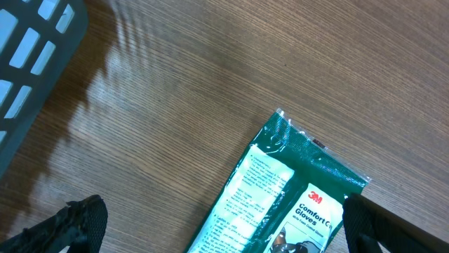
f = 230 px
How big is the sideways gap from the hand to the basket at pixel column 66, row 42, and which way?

Left: 13.4 centimetres

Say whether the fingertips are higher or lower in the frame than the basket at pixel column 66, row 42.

Lower

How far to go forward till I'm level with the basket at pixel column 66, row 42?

13.2 centimetres

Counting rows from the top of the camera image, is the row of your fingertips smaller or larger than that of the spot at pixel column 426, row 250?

Smaller

